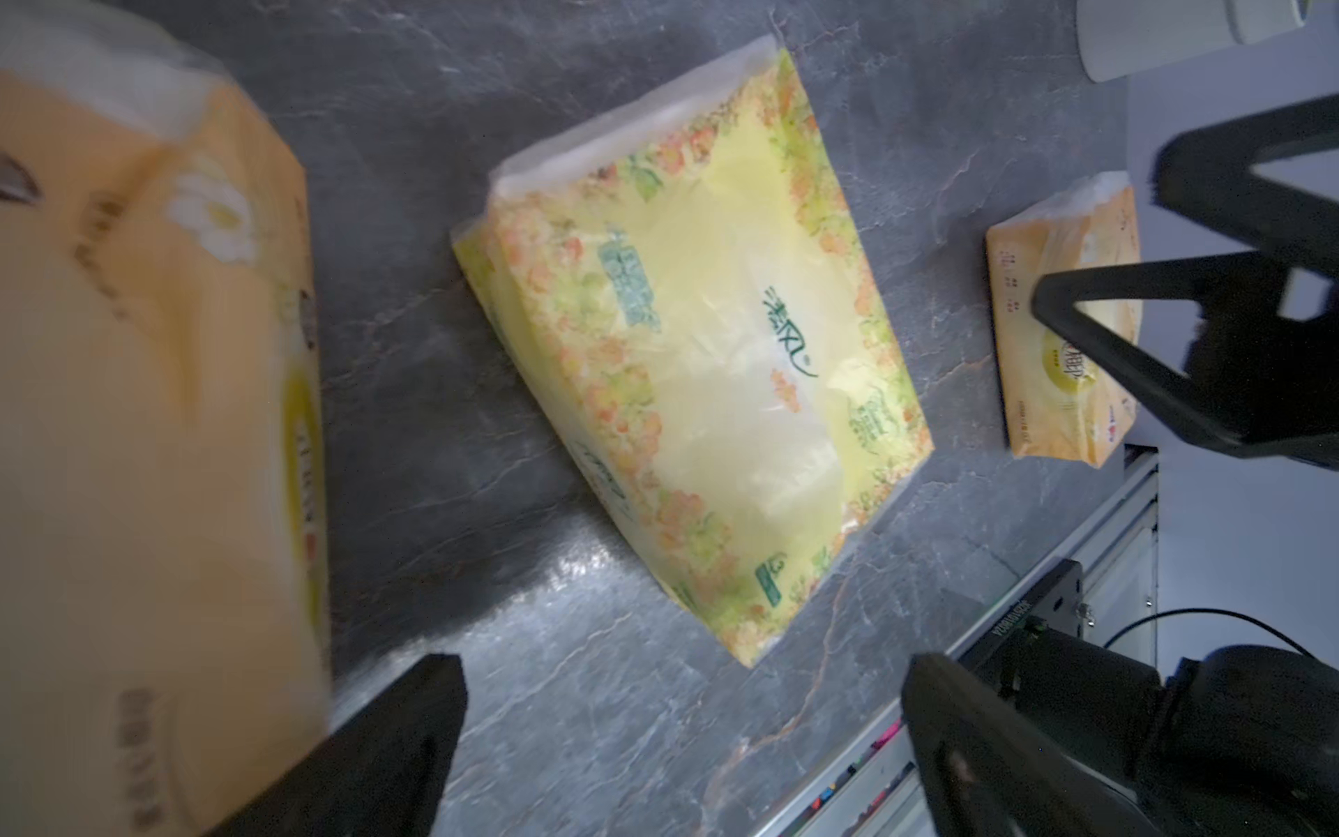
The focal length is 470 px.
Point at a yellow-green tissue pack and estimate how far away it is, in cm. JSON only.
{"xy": [662, 254], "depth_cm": 10.1}
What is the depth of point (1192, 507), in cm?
44.9
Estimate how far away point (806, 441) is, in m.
0.12
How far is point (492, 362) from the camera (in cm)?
12.6
